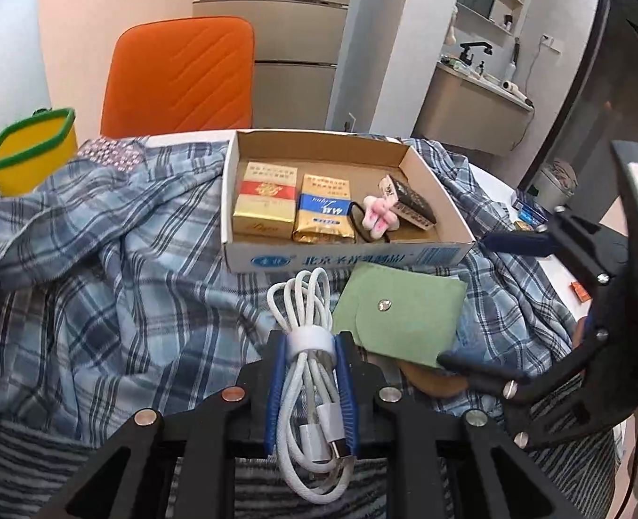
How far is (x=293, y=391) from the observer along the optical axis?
0.092 m

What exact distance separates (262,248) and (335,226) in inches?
3.19

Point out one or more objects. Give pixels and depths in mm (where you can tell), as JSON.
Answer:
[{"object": "blue plaid shirt", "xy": [72, 252], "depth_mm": 169}, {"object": "pink hair tie", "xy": [378, 217]}, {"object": "orange chair", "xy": [180, 78], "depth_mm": 465}, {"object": "striped cloth", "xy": [34, 459]}, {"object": "open cardboard box", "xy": [345, 259], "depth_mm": 242}, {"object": "coiled white charging cable", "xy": [308, 327]}]

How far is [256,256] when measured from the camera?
22.1cm

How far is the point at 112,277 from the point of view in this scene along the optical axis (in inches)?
7.25

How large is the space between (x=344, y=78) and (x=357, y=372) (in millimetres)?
1649

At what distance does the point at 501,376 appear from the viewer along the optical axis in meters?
0.118

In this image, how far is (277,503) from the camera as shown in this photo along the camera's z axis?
0.346 feet

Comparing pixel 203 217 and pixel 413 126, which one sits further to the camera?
pixel 413 126

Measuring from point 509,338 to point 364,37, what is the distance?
1.431 metres

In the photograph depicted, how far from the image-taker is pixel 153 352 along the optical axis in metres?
0.178

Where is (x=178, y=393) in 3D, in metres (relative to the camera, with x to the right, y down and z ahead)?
(-0.092, 0.088, 0.160)

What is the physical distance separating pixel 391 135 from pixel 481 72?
3.134 feet

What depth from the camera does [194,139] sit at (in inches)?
14.56

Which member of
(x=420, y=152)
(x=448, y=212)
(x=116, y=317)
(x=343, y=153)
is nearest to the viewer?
(x=116, y=317)

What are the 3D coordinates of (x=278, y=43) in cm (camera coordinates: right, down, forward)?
(-12.8, -72.4, 76.4)

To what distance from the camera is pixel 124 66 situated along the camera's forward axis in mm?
419

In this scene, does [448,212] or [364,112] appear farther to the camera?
[364,112]
